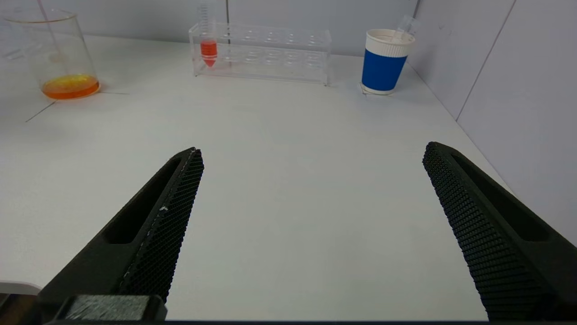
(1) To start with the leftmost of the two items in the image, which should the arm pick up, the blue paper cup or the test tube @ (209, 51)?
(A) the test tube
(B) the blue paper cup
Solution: (A)
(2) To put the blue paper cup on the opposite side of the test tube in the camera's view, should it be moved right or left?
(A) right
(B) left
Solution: (B)
